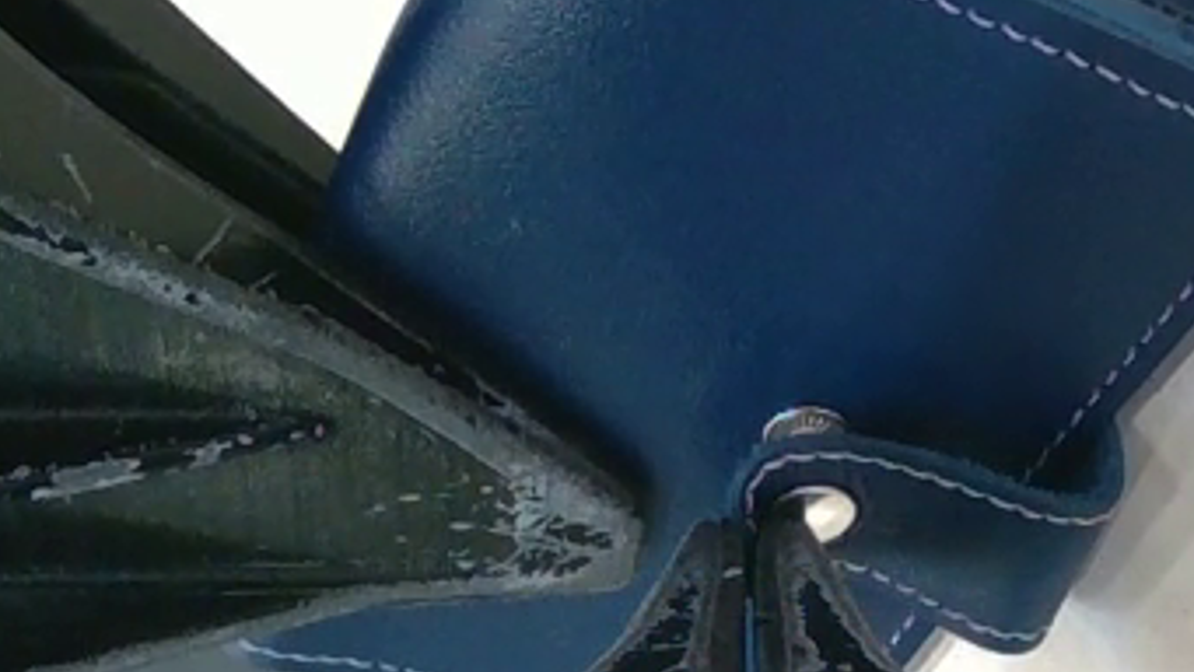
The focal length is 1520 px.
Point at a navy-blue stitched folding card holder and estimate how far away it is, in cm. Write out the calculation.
Pixel: (831, 134)
Edges: (402, 22), (1163, 354)
Apparent size = sqrt((1163 - 402)^2 + (354 - 22)^2) = 830 px
Actual size ≈ 7.2 cm
Distance from the camera = focal length * actual size / apparent size = 1520 * 7.2 / 830 = 13.2 cm
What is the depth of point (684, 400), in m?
0.141
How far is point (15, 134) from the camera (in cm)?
10.8
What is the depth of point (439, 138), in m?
0.122
